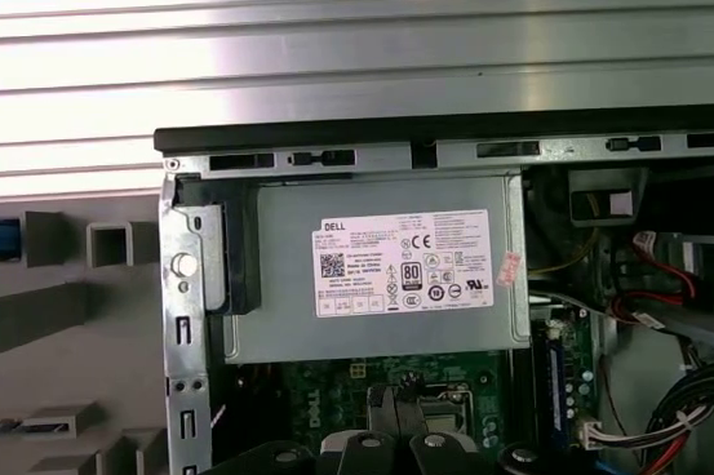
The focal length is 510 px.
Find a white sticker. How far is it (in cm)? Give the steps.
Position in the image: (393, 262)
Opposite edges: (315, 268), (491, 257)
Apparent size = √((491 − 315)² + (268 − 257)²) = 176 px
Real size ≈ 7.7 cm
Distance from the camera = focal length × real size / apparent size = 510 × 7.7 / 176 = 22.3 cm
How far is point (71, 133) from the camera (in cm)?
37.7
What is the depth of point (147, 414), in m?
0.364
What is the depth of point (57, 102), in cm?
37.8
